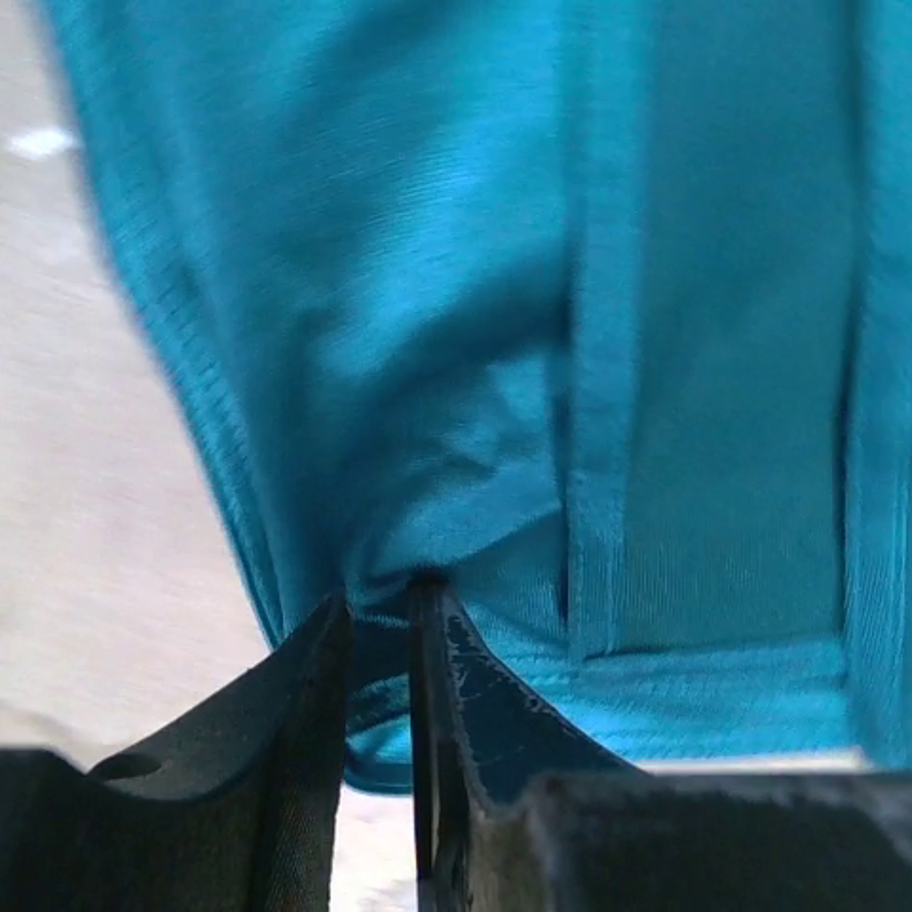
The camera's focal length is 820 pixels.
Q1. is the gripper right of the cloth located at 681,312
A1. no

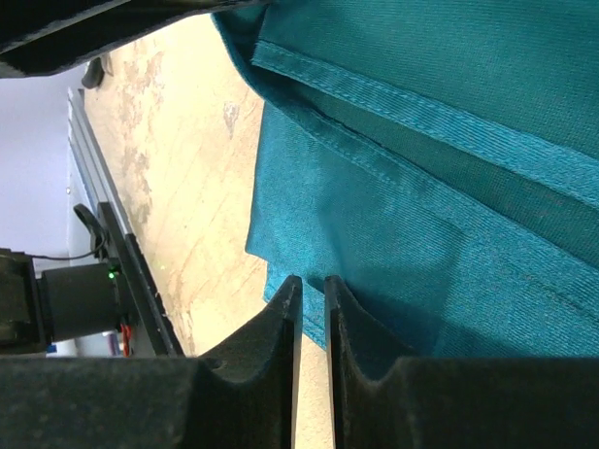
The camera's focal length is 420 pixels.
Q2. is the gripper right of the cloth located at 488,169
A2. no

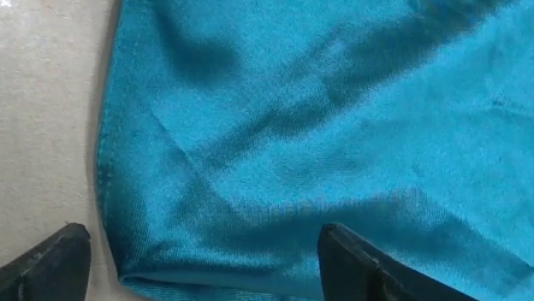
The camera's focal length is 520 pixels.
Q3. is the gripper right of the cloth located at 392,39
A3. no

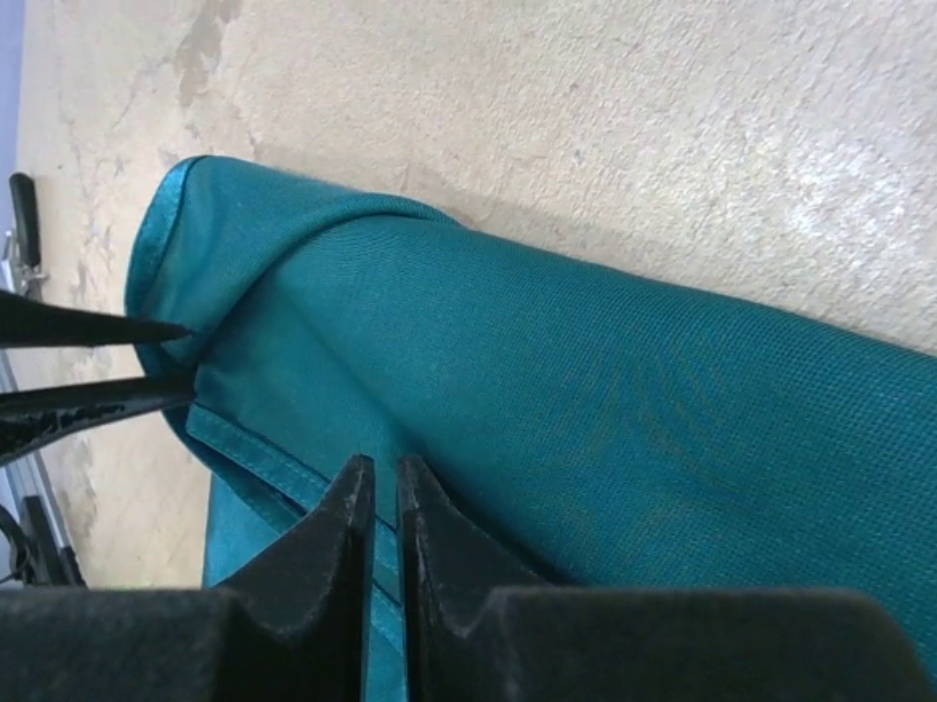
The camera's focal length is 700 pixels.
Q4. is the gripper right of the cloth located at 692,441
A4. no

